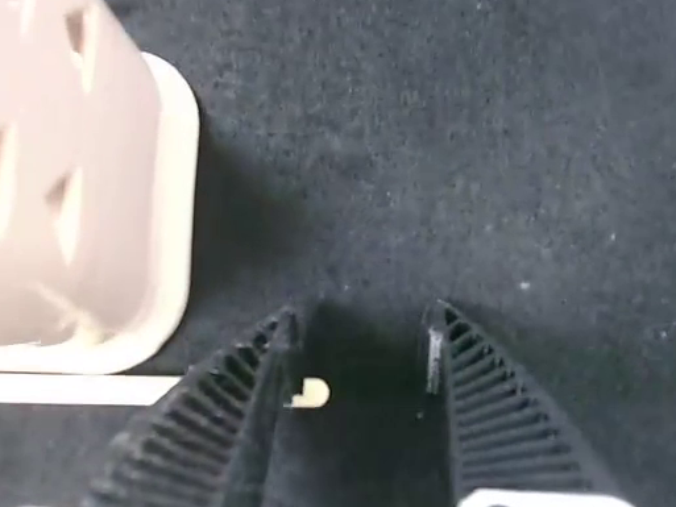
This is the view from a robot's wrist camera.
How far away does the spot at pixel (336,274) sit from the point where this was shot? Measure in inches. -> ~5.0 inches
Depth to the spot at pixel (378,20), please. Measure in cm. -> ~13.5 centimeters
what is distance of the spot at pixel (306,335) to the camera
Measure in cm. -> ~12.5 centimeters
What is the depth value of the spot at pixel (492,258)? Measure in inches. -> ~4.9 inches
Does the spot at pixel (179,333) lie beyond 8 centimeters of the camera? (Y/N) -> Y
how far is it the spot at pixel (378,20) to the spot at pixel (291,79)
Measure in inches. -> ~0.9 inches
